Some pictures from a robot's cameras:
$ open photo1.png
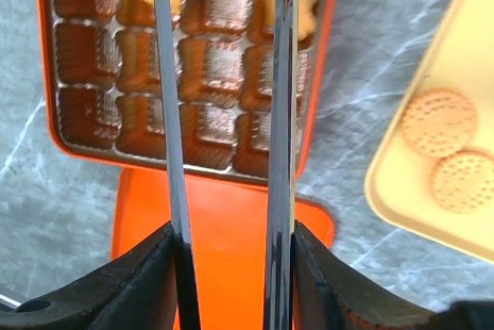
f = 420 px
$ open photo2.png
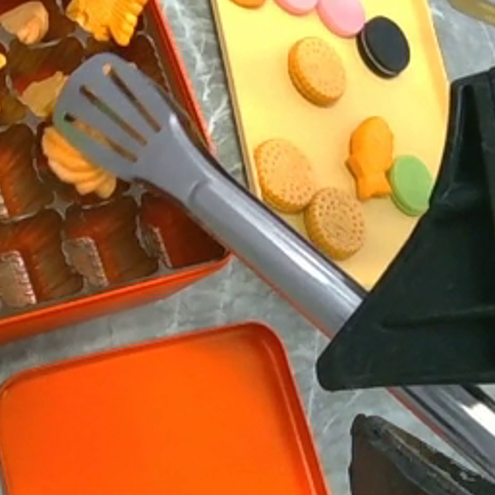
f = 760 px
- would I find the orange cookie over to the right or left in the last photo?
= left
